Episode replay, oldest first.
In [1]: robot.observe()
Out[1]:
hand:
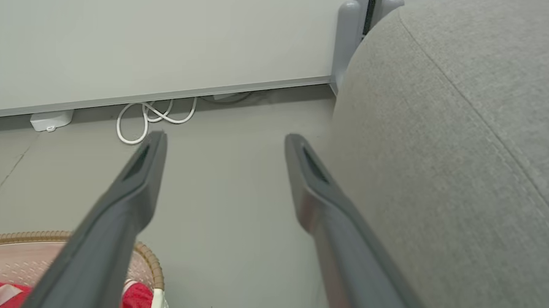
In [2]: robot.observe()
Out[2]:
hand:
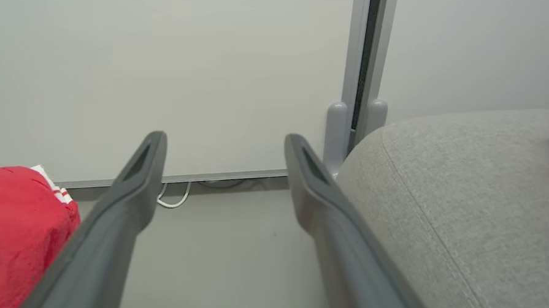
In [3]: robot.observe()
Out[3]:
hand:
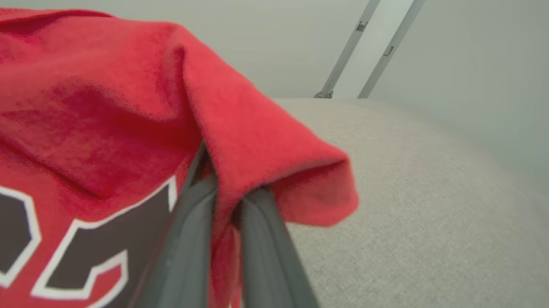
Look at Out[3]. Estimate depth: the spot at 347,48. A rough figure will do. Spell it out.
one hundred seventeen centimetres

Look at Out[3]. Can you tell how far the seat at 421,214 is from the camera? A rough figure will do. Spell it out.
thirty-three centimetres

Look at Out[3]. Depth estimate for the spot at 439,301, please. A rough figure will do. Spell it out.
twenty-four centimetres

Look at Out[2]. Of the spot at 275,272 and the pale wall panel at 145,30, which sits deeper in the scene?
the spot at 275,272

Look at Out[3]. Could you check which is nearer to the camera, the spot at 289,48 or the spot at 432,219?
the spot at 432,219

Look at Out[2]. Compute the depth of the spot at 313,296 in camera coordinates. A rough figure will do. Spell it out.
fifty-six centimetres

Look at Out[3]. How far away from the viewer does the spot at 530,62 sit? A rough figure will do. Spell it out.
eighty-three centimetres

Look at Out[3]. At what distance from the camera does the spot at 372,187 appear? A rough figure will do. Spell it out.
thirty-four centimetres

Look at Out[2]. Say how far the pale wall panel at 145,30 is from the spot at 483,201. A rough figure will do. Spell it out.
fifty-two centimetres

